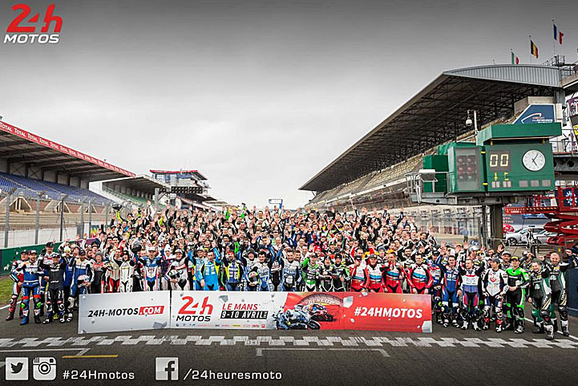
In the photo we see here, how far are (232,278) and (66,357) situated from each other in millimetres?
3412

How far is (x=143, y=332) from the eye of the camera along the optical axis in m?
6.24

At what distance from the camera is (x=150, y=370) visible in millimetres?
4353

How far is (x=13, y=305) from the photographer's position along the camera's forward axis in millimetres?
7313

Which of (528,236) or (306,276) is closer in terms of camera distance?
(306,276)

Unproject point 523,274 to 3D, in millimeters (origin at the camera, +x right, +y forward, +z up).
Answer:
(4700, 6939, -1643)

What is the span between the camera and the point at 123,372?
4230 mm

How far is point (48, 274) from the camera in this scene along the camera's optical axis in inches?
286

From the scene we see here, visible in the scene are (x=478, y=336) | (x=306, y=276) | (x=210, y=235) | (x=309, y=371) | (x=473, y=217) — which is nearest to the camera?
(x=309, y=371)

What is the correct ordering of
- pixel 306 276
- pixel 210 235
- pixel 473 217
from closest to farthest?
pixel 306 276 → pixel 210 235 → pixel 473 217

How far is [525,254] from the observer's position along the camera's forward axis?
25.8ft

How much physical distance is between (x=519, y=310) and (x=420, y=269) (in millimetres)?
1923

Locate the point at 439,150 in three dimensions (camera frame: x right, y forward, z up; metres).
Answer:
(5.06, 11.57, 1.42)

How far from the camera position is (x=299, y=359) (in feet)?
16.0

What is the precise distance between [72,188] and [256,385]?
2880cm

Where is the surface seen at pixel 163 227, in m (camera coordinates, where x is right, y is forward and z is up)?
(-4.59, 12.61, -1.27)

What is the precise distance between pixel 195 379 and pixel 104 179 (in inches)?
1198

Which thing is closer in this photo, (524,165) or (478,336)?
(478,336)

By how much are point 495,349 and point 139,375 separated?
17.5 ft

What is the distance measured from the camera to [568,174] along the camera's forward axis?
43.6ft

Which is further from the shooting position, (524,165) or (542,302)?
(524,165)

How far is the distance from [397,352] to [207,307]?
345cm

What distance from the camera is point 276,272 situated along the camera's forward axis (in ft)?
26.3
